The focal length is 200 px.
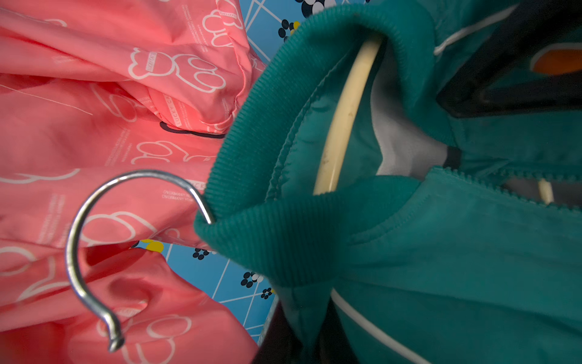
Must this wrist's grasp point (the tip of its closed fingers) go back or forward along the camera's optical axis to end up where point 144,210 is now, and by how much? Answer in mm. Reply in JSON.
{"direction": "forward", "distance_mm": 42}

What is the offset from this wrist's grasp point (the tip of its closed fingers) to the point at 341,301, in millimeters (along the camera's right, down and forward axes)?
(23, 20, 23)

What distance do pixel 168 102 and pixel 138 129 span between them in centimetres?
4.1

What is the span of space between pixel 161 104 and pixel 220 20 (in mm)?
94

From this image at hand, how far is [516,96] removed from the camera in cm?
7.5

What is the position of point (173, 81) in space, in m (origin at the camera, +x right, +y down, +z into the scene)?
(-0.104, -0.069, 0.166)

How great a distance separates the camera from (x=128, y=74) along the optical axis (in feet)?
0.502

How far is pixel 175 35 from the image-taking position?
17.8cm

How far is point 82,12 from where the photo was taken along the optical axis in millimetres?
147

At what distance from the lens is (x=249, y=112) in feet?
0.240

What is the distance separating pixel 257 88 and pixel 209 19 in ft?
0.541

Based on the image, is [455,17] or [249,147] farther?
[455,17]

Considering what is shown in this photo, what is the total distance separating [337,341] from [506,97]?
0.333 feet

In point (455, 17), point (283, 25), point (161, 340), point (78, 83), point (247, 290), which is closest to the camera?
point (455, 17)

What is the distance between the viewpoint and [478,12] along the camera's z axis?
94 millimetres

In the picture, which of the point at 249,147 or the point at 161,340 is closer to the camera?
the point at 249,147

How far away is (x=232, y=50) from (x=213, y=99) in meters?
0.052

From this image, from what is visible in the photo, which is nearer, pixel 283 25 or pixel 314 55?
pixel 314 55

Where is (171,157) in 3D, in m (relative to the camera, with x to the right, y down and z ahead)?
(-0.136, -0.013, 0.214)

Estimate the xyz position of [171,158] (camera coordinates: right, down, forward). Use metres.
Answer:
(-0.136, -0.013, 0.214)

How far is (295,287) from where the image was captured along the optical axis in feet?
0.230

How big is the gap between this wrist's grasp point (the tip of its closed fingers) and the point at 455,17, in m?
0.140

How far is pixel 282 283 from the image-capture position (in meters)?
0.072

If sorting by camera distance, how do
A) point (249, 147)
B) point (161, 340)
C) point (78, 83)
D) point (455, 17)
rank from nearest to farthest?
point (249, 147)
point (455, 17)
point (161, 340)
point (78, 83)

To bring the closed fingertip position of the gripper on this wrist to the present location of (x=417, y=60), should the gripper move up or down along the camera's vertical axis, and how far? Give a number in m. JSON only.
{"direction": "up", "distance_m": 0.096}

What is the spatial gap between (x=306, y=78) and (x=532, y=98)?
0.081m

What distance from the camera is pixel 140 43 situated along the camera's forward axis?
6.70 inches
